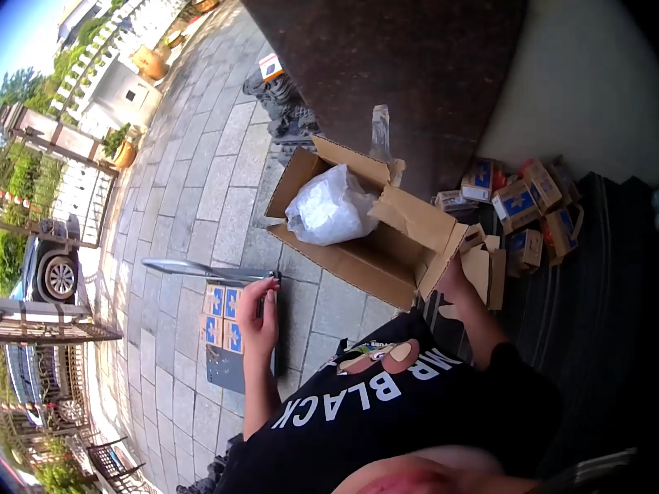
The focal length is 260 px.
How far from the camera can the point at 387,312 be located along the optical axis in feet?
4.760

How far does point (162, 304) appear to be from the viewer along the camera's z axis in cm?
200.4

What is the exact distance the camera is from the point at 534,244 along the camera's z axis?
2.798 feet

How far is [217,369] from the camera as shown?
5.075 feet

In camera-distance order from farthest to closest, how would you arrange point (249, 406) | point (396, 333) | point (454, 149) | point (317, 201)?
point (454, 149)
point (396, 333)
point (249, 406)
point (317, 201)

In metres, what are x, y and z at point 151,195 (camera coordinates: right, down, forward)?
(-1.962, -0.570, 2.281)

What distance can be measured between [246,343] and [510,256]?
3.866ft

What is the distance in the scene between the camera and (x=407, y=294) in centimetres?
28.9

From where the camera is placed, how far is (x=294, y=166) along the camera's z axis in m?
0.289

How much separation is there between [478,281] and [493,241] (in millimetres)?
180

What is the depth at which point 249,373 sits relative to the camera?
1.289 ft

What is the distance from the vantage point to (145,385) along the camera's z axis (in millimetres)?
1908

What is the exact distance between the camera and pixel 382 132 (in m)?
0.262

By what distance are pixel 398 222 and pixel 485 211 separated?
3.753ft

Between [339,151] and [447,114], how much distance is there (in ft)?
1.864

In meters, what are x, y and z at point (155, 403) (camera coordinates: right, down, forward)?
(-1.792, 1.671, 1.829)

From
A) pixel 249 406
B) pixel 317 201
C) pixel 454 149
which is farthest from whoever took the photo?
pixel 454 149

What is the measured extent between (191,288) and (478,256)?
207.2cm

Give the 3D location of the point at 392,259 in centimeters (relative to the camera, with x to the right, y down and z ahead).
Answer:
(10.9, 2.3, 43.4)

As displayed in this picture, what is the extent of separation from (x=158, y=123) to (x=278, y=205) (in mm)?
3476

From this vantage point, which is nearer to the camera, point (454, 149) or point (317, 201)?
point (317, 201)

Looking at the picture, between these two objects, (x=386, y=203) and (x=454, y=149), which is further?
(x=454, y=149)

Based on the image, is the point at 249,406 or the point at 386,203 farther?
the point at 249,406
